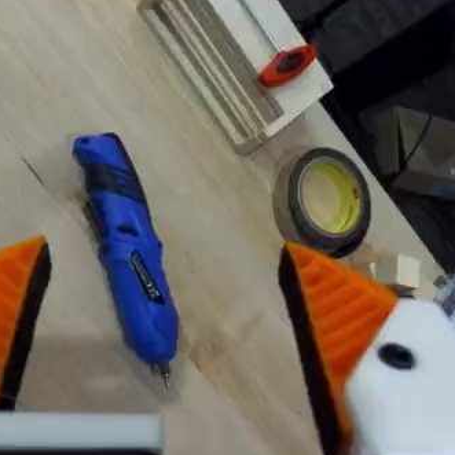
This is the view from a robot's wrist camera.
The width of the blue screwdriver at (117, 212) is 5 cm.
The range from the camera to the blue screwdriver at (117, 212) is 42 cm.
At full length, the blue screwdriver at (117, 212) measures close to 22 cm.
